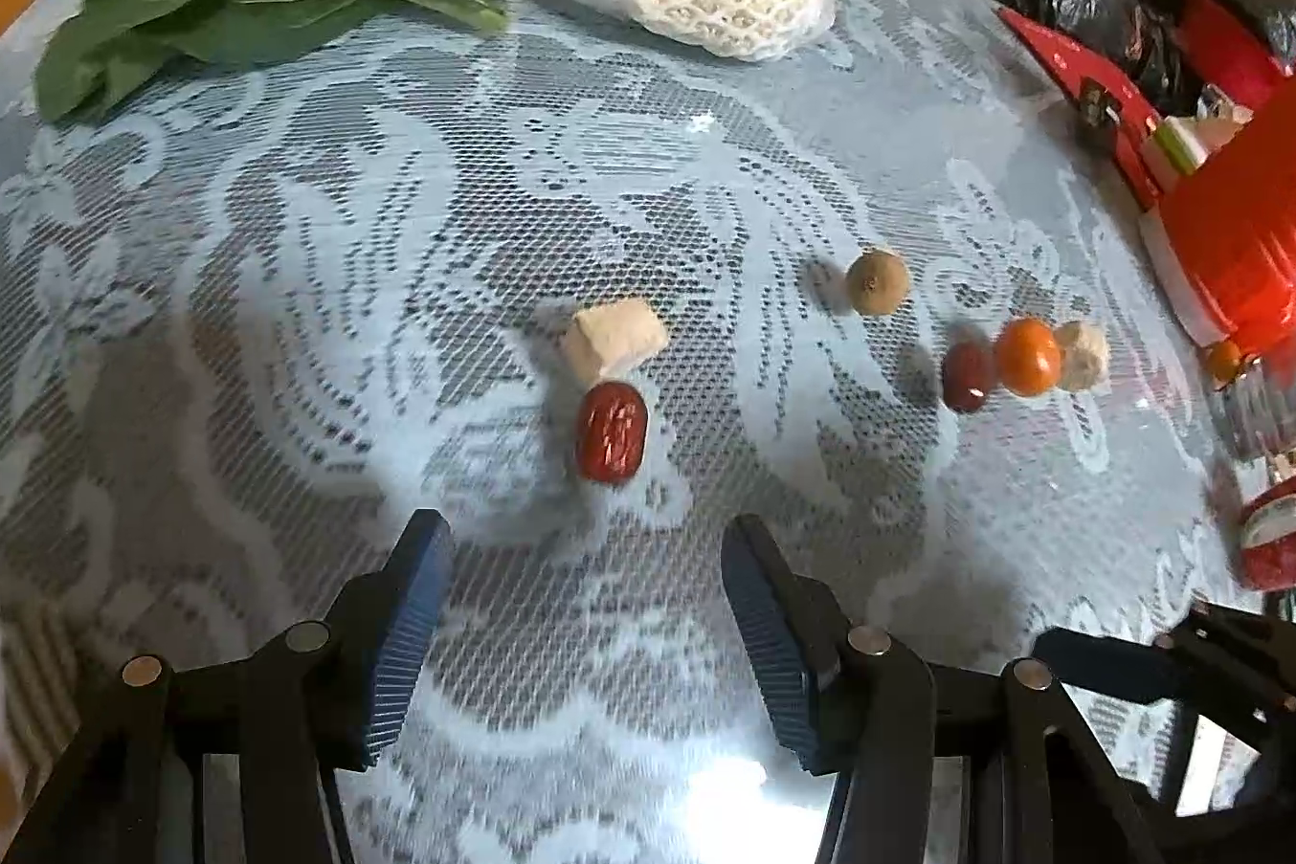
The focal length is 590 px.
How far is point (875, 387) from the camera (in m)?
0.201
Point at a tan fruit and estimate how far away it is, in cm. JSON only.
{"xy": [876, 280], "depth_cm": 19.6}
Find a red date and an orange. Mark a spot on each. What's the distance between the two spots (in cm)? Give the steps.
Red date: at (615, 419), depth ≈ 15.5 cm
Orange: at (1030, 359), depth ≈ 18.8 cm
Gap across the image ≈ 17.2 cm
Depth gap = 18.8 − 15.5 = 3.3 cm
Distance = √(gap across the image² + depth gap²) = √(17.2² + 3.3²) = 17.5 cm
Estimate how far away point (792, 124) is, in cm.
24.9
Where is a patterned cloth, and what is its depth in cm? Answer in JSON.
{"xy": [158, 371], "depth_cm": 15.7}
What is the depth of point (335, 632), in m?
0.077
